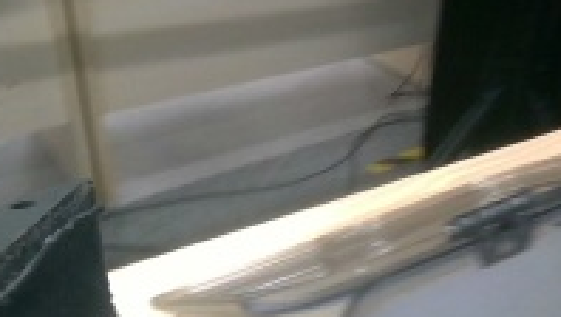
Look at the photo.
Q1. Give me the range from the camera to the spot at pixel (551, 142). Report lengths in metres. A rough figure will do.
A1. The depth is 0.45 m.

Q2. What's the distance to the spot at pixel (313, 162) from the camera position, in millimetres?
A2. I'd say 1707 mm.

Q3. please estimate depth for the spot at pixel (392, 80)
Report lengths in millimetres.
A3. I'd estimate 2157 mm.

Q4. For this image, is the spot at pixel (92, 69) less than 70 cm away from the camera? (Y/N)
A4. N

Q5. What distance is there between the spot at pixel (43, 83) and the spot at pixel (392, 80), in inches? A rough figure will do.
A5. They're about 49 in apart.

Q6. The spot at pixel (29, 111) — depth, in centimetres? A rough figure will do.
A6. That's 128 cm.

